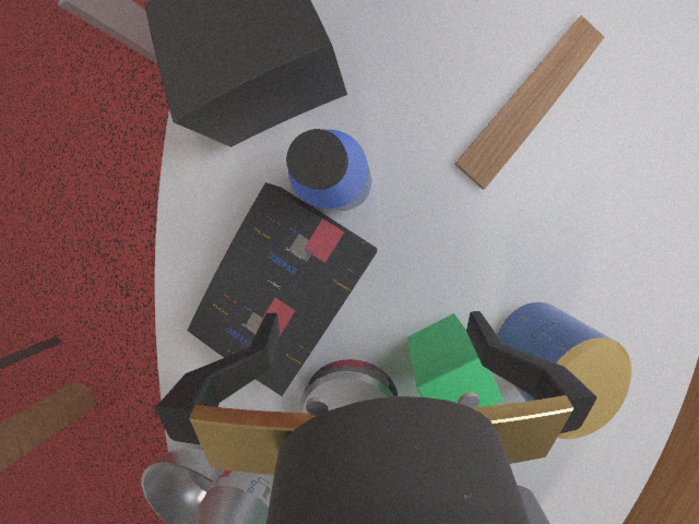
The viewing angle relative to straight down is 9°.
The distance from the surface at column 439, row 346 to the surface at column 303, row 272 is 11.2 cm.
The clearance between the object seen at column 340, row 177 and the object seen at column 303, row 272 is 0.7 cm.
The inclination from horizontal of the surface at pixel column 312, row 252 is 0°.
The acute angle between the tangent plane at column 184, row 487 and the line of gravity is 40°.
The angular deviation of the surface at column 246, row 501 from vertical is 0°.
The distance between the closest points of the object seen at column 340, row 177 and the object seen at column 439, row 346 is 11.7 cm.
